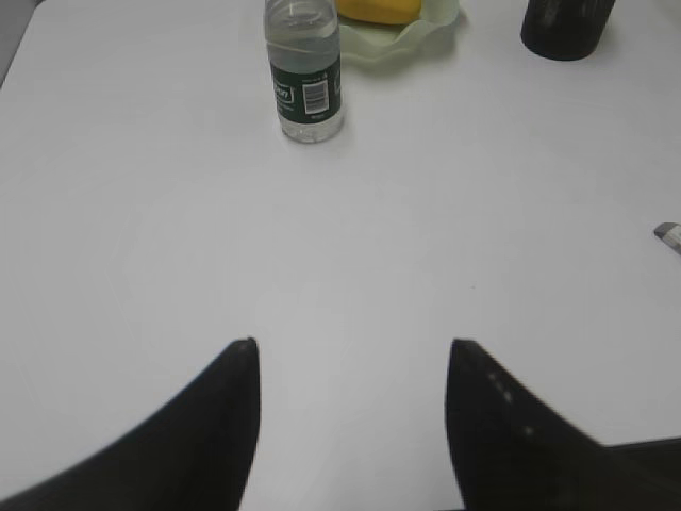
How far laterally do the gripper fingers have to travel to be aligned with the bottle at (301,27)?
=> Left by 1.4 inches.
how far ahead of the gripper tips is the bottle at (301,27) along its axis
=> Around 12.9 inches.
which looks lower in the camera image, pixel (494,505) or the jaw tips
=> Pixel (494,505).
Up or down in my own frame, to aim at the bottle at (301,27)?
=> Up.
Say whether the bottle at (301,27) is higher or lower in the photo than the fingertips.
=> Higher.
